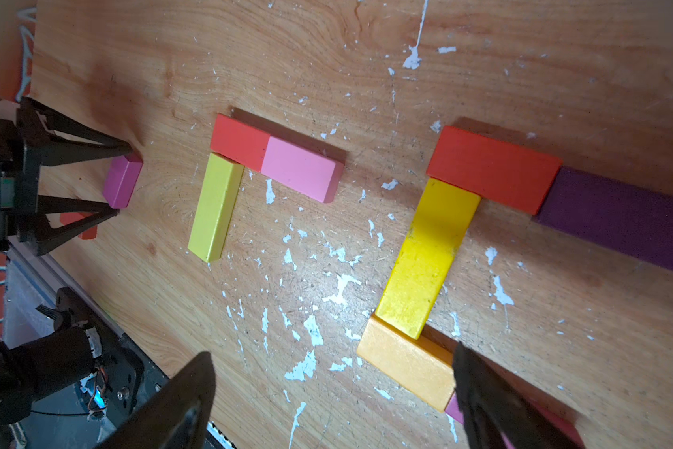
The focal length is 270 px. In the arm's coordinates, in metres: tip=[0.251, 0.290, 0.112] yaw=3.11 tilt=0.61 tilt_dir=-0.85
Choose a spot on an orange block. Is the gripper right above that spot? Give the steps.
Orange block: pixel (403, 367)
Where the gripper would land: (392, 295)
Offset right in the image ≈ 0.008 m
Offset up in the image ≈ -0.042 m
Image right, in the arm's axes = (cos(yaw), sin(yaw)) = (cos(3.11), sin(3.11)) = (-1.000, 0.032)
Image up, in the arm's axes = (-sin(yaw), cos(yaw)) = (-0.032, -1.000)
Move = offset right × image right + offset up × image up = 0.008 × (-1.000, 0.032) + (-0.042) × (-0.032, -1.000) = (-0.007, 0.042) m
New position = tip + move = (0.251, 0.290) + (-0.007, 0.042) = (0.244, 0.332) m
Distance to move = √((-0.007)² + 0.042²) = 0.043 m
Lined up (within 0.02 m)? 0.043 ≥ 0.02, so no
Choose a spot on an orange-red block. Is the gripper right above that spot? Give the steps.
Orange-red block: pixel (493, 170)
Where the gripper would land: (392, 295)
Offset right in the image ≈ 0.054 m
Offset up in the image ≈ 0.072 m
Image right, in the arm's axes = (cos(yaw), sin(yaw)) = (cos(3.11), sin(3.11)) = (-1.000, 0.032)
Image up, in the arm's axes = (-sin(yaw), cos(yaw)) = (-0.032, -1.000)
Move = offset right × image right + offset up × image up = 0.054 × (-1.000, 0.032) + 0.072 × (-0.032, -1.000) = (-0.056, -0.070) m
New position = tip + move = (0.251, 0.290) + (-0.056, -0.070) = (0.195, 0.220) m
Distance to move = √((-0.056)² + (-0.070)²) = 0.090 m
Lined up (within 0.02 m)? 0.090 ≥ 0.02, so no
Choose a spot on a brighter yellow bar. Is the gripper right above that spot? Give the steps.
Brighter yellow bar: pixel (427, 261)
Where the gripper would land: (392, 295)
Offset right in the image ≈ 0.021 m
Offset up in the image ≈ 0.023 m
Image right, in the arm's axes = (cos(yaw), sin(yaw)) = (cos(3.11), sin(3.11)) = (-1.000, 0.032)
Image up, in the arm's axes = (-sin(yaw), cos(yaw)) = (-0.032, -1.000)
Move = offset right × image right + offset up × image up = 0.021 × (-1.000, 0.032) + 0.023 × (-0.032, -1.000) = (-0.022, -0.022) m
New position = tip + move = (0.251, 0.290) + (-0.022, -0.022) = (0.229, 0.268) m
Distance to move = √((-0.022)² + (-0.022)²) = 0.031 m
Lined up (within 0.02 m)? 0.031 ≥ 0.02, so no
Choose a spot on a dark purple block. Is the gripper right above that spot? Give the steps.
Dark purple block: pixel (623, 219)
Where the gripper would land: (392, 295)
Offset right in the image ≈ 0.108 m
Offset up in the image ≈ 0.048 m
Image right, in the arm's axes = (cos(yaw), sin(yaw)) = (cos(3.11), sin(3.11)) = (-1.000, 0.032)
Image up, in the arm's axes = (-sin(yaw), cos(yaw)) = (-0.032, -1.000)
Move = offset right × image right + offset up × image up = 0.108 × (-1.000, 0.032) + 0.048 × (-0.032, -1.000) = (-0.110, -0.045) m
New position = tip + move = (0.251, 0.290) + (-0.110, -0.045) = (0.141, 0.245) m
Distance to move = √((-0.110)² + (-0.045)²) = 0.119 m
Lined up (within 0.02 m)? 0.119 ≥ 0.02, so no
